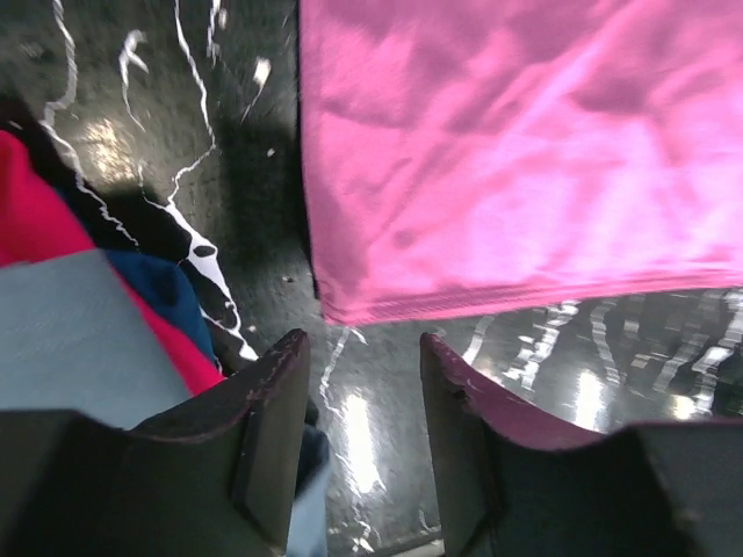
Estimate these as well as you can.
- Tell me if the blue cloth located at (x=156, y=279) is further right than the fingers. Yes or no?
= no
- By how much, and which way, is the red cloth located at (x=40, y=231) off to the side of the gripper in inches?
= left: 3.6
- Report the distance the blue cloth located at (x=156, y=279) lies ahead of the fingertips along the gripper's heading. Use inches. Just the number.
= 0.8
